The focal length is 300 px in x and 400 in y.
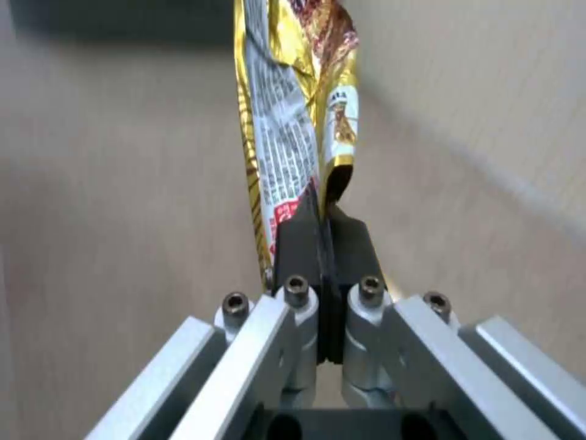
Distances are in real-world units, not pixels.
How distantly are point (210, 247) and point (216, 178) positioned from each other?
99mm

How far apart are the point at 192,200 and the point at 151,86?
0.235m

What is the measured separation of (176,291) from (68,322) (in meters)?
0.083

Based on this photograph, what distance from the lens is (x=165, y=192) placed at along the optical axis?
357 millimetres

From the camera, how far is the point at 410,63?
76.1 centimetres

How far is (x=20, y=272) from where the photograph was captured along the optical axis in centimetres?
24.9

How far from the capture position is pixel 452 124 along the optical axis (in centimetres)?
70.9

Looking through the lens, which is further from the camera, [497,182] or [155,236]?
[497,182]

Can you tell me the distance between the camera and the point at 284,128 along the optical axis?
14.7 centimetres

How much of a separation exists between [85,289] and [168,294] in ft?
0.224

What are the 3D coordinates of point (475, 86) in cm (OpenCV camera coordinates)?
(40.4, -22.4, 65.9)

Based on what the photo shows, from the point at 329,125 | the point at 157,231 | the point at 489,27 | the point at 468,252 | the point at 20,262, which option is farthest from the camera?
the point at 489,27

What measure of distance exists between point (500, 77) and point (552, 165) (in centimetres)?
16.8

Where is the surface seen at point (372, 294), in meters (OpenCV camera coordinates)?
(0.024, 0.017, 0.091)

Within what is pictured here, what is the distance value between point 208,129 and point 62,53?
266 millimetres

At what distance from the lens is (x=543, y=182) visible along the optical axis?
59.6 centimetres

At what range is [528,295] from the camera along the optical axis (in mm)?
358

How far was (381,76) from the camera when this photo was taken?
0.827 meters

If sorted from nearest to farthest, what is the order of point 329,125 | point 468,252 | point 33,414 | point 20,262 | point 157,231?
1. point 329,125
2. point 33,414
3. point 20,262
4. point 157,231
5. point 468,252

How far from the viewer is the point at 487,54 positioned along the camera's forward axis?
633mm

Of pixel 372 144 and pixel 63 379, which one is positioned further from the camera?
pixel 372 144

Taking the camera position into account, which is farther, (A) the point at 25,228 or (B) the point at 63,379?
(A) the point at 25,228

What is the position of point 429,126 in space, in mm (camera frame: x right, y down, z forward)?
(312, -164, 689)
